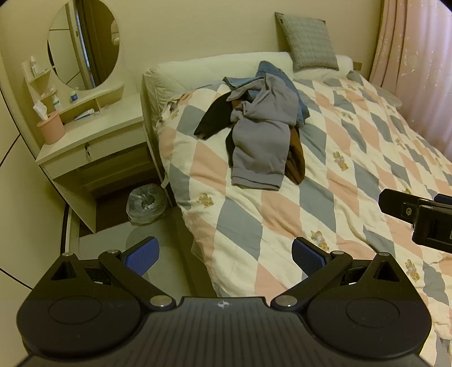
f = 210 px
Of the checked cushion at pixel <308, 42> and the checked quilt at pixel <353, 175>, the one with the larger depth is the checked cushion.
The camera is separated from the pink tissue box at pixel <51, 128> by 0.732 m.
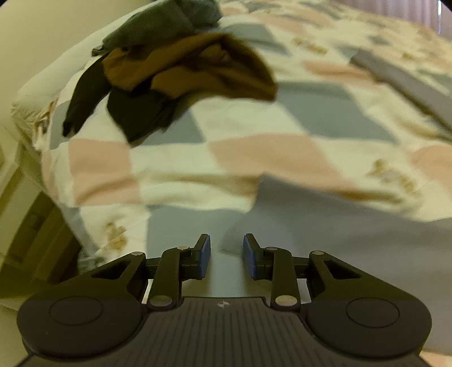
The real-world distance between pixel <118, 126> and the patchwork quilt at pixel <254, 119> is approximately 0.220 m.
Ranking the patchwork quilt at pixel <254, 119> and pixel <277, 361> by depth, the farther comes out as the patchwork quilt at pixel <254, 119>.
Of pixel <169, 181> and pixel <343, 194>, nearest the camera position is pixel <343, 194>.
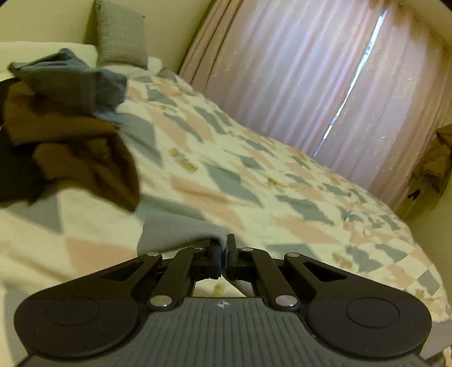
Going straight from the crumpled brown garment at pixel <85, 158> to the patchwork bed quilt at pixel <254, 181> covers 0.483 m.
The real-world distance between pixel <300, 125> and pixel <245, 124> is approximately 0.510 m.
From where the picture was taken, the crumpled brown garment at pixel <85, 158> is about 0.262 m away.
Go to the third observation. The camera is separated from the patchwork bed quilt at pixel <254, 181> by 0.641 m.
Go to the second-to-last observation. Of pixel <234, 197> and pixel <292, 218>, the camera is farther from pixel <234, 197>.
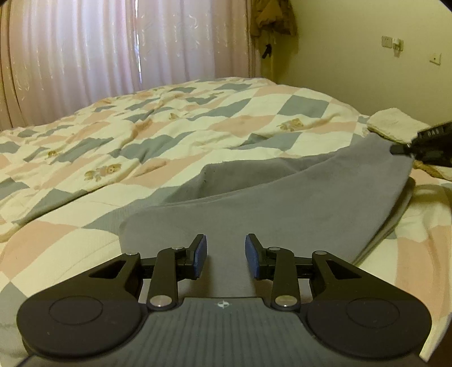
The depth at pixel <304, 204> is 0.211 m.
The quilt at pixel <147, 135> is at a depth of 0.510 m.
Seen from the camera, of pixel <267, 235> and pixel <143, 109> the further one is pixel <143, 109>.
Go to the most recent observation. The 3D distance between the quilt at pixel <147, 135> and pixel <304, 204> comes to 0.441 m.
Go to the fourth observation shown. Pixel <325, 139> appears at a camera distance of 0.441 m.
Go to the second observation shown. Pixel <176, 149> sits 0.280 m from the camera.
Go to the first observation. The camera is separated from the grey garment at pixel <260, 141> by 0.638 m.
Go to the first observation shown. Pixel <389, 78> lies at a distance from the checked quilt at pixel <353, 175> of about 1.664 m.
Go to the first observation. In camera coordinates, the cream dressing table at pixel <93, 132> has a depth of 0.775 m.
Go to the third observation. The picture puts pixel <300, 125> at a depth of 1.745 m.
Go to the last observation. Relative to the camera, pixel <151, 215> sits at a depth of 0.207 m.
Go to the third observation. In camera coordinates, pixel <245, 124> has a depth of 1.871 m.
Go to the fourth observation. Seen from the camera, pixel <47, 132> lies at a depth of 0.696 m.
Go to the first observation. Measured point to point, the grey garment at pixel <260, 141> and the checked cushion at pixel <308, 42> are 0.943 m apart.
